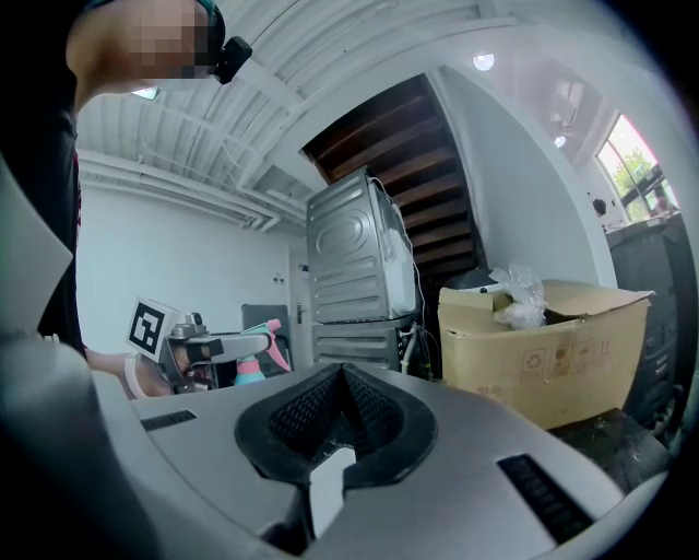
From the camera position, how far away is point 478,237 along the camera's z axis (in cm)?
175.8

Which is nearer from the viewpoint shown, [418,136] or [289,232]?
[418,136]

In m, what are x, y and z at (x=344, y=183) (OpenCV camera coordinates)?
(-0.032, -0.569, 0.904)

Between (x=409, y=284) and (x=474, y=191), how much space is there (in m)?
1.600

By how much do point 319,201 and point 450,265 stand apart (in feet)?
6.257

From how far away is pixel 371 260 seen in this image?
2.469 ft

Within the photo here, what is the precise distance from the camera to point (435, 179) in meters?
1.404

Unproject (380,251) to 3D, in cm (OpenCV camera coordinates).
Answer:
(14.0, -12.5, 73.6)

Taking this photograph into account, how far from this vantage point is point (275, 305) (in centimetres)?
207.7

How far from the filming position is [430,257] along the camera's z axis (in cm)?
201.3

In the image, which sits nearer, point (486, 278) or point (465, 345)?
point (465, 345)

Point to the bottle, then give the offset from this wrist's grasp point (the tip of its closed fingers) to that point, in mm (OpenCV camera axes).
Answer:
(252,361), offset (-130, 64, 92)

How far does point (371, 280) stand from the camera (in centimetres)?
74.2

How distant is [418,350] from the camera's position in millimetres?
814

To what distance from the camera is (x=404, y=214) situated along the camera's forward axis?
5.871 feet

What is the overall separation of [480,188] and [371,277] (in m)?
1.528

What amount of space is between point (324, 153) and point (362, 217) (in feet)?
3.618

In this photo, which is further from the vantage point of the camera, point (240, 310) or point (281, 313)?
point (281, 313)
